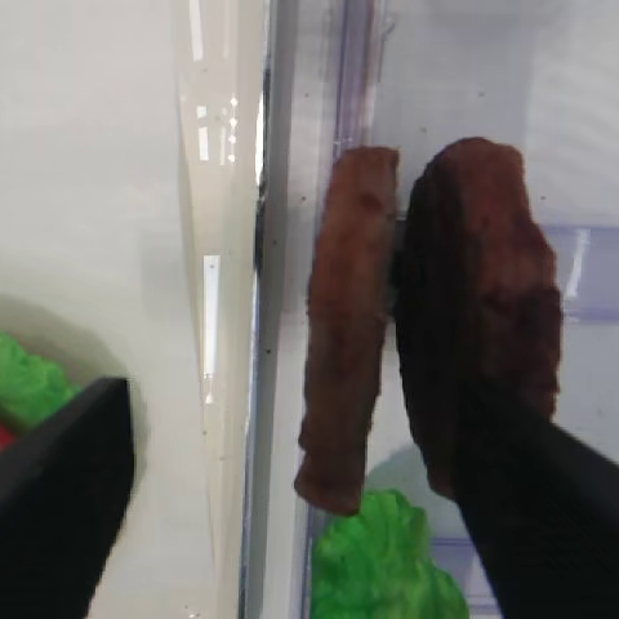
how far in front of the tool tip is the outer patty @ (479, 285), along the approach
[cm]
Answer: 1.1 cm
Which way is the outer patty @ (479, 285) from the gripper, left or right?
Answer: right
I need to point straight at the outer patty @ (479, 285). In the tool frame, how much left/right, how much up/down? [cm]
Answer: 3.7 cm right, 2.3 cm up
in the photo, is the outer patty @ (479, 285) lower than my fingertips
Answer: no
